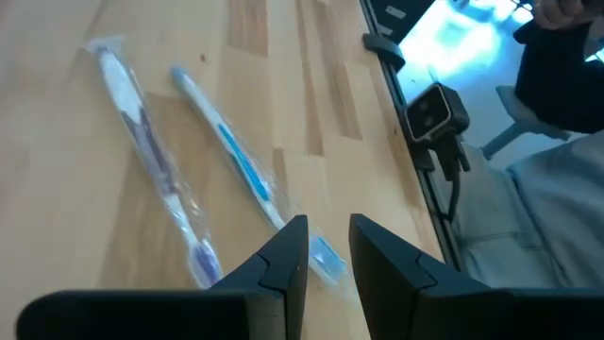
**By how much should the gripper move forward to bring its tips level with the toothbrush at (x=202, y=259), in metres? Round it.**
0.04 m more.

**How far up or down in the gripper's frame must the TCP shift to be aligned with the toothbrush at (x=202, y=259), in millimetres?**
The gripper should go 42 mm down.

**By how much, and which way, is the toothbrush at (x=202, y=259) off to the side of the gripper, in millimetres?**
Around 63 mm left.

